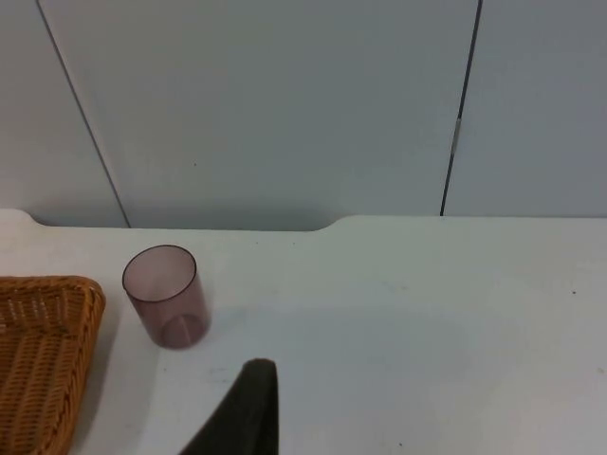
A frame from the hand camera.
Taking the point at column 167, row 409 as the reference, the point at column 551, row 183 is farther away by 125mm.
